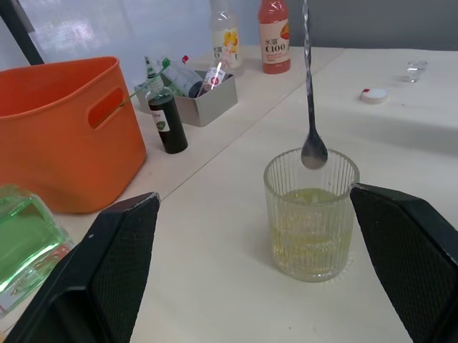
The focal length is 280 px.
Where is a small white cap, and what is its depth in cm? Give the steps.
Position in the image: (374, 96)
Edges: (361, 96), (387, 96)
Size in pixels = 387 - 361 = 26 px
True size ≈ 3.9 cm
Distance from the camera = focal length * true size / size in pixels = 280 * 3.9 / 26 = 42.0 cm
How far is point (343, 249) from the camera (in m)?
0.229
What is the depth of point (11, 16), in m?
0.571
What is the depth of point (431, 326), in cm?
6.3
